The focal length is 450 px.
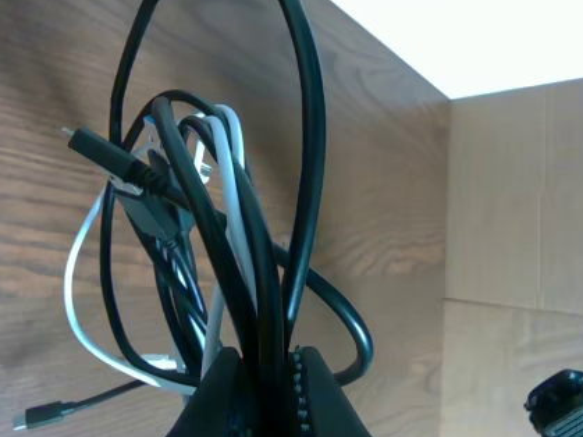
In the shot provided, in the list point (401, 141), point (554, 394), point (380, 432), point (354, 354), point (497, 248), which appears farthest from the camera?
point (497, 248)

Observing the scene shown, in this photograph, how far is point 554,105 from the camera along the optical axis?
83.3 centimetres

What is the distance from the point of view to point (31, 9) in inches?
11.07

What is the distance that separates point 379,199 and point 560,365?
0.458 meters

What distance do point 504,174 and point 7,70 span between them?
0.842 meters

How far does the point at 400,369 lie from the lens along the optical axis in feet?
2.493

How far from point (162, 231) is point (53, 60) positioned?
8.05 inches

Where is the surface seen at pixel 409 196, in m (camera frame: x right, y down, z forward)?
(0.202, -0.037, 0.787)

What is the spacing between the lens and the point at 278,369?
9.2cm

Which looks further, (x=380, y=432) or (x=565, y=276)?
(x=565, y=276)

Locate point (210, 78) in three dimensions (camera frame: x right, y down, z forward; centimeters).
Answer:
(-7.4, -12.8, 40.9)

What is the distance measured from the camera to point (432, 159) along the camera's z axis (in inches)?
34.43

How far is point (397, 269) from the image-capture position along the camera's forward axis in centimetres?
74.6

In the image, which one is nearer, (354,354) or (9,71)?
(9,71)

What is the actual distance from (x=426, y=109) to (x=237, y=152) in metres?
0.790

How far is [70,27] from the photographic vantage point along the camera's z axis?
0.990 ft

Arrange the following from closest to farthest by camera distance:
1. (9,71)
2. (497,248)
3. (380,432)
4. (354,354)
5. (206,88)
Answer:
(9,71)
(206,88)
(354,354)
(380,432)
(497,248)

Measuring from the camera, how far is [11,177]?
0.273 metres

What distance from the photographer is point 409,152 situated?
0.786 m

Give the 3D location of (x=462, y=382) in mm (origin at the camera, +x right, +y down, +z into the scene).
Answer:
(339, 325, 914)

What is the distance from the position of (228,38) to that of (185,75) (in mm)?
72

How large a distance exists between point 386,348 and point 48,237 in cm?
55.7

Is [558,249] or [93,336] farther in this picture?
[558,249]
